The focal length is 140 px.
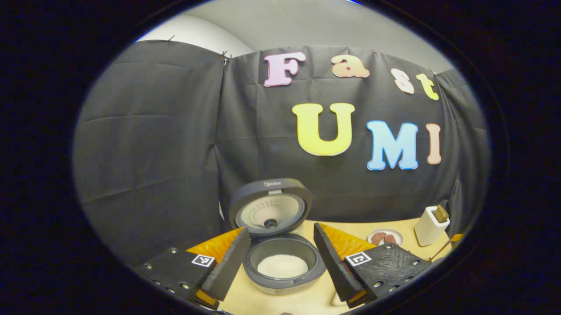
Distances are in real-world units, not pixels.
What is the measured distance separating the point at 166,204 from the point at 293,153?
2.663ft

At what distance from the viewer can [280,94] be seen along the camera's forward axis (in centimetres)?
80.5

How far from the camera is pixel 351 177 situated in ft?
2.339

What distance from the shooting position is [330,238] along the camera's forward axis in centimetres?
10.5

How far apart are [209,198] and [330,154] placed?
82.0 centimetres

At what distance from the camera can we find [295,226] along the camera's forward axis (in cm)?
45.2

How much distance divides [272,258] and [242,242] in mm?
433

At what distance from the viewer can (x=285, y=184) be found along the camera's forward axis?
328mm

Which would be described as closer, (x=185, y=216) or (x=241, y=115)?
(x=185, y=216)

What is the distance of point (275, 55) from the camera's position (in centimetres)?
77.9

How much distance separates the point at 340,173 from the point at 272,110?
23.44 inches

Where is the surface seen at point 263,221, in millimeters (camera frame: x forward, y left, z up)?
(418, 58, -224)

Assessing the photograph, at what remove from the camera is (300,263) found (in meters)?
0.383

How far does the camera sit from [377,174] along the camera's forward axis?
66.7 centimetres

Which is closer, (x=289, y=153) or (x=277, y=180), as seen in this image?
(x=277, y=180)

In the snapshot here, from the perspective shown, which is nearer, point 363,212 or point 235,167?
point 363,212

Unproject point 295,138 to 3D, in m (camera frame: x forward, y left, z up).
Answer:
(0.790, -0.082, 0.147)

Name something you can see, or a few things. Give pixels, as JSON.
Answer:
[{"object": "rice cooker", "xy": [285, 287]}]
